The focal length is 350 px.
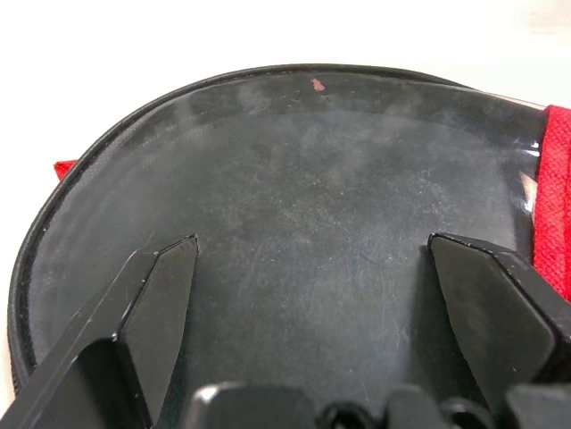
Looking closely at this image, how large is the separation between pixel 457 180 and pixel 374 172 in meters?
0.029

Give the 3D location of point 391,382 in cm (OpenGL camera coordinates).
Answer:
(2.6, -4.0, -8.6)

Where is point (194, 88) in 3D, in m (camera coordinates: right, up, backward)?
(-0.038, 0.054, -0.145)

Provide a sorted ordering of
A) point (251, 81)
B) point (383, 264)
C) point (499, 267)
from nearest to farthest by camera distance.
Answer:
point (499, 267)
point (383, 264)
point (251, 81)

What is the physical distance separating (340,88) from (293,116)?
0.087 ft

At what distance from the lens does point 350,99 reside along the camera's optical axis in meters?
0.144

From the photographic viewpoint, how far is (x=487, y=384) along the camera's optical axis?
2.82 inches

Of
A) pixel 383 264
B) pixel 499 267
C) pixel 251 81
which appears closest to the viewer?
pixel 499 267

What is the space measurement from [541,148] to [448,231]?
5.0cm

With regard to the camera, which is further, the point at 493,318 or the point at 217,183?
the point at 217,183

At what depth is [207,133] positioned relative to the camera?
0.133m

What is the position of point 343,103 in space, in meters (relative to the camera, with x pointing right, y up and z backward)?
(0.023, 0.047, -0.143)

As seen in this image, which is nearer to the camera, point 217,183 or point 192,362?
point 192,362

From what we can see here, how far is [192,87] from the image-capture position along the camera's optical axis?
0.475 feet

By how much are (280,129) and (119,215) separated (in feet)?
0.214

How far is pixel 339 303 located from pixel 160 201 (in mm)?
68

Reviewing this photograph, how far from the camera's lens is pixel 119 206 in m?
0.116

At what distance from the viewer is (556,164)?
11.6cm

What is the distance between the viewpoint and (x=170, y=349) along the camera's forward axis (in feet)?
0.255

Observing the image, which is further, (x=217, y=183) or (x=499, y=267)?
(x=217, y=183)

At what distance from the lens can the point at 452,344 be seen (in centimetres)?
8.9

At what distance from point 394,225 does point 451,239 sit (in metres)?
0.019

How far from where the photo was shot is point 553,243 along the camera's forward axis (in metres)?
0.099
